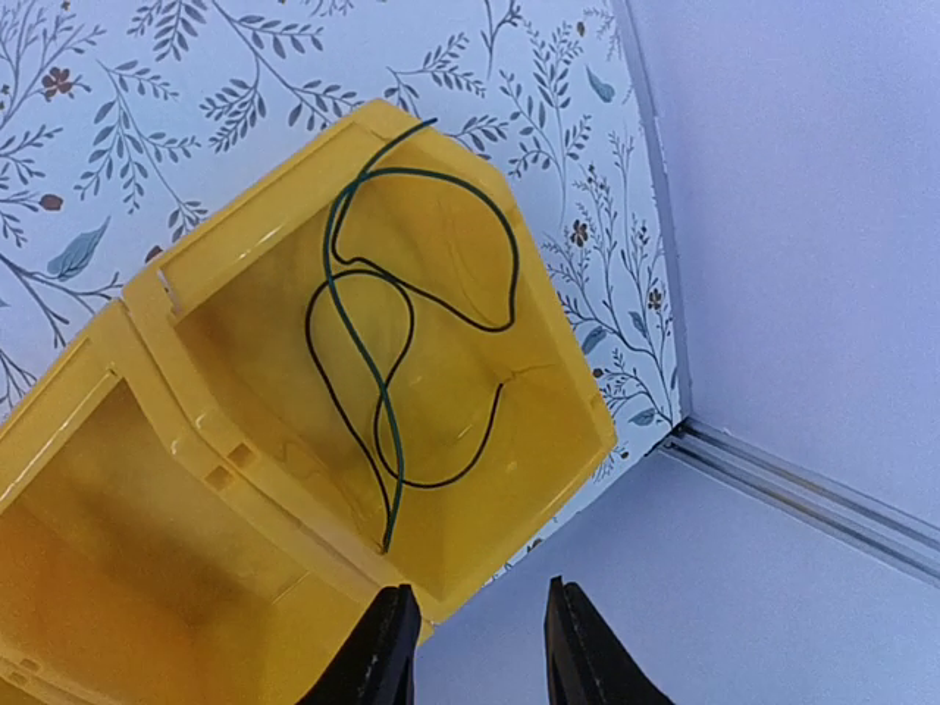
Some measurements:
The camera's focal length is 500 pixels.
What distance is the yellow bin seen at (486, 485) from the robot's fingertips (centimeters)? Around 13.3 cm to the yellow bin seen at (486, 485).
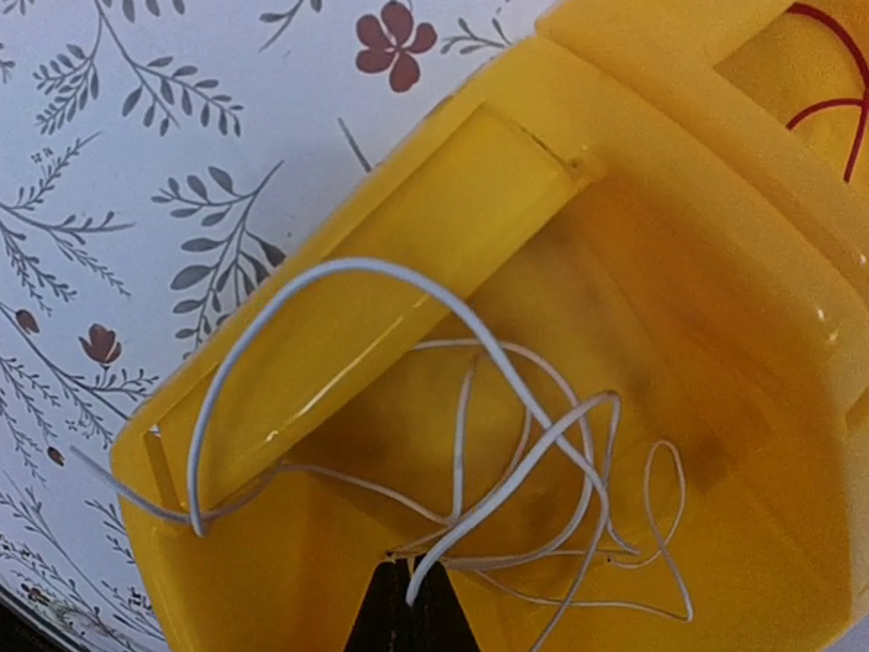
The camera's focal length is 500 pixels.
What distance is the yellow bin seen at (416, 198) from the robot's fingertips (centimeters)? Around 7.4 cm to the yellow bin seen at (416, 198).
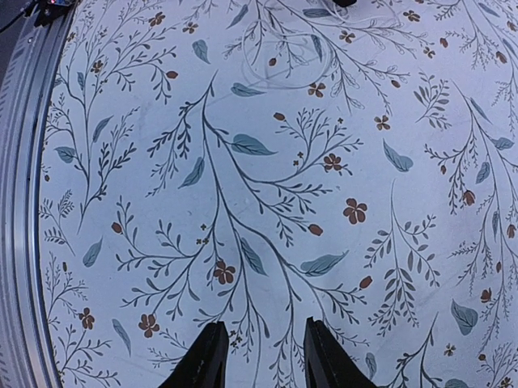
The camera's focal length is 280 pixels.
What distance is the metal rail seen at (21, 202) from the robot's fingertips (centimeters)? Around 27.7 cm to the metal rail seen at (21, 202).
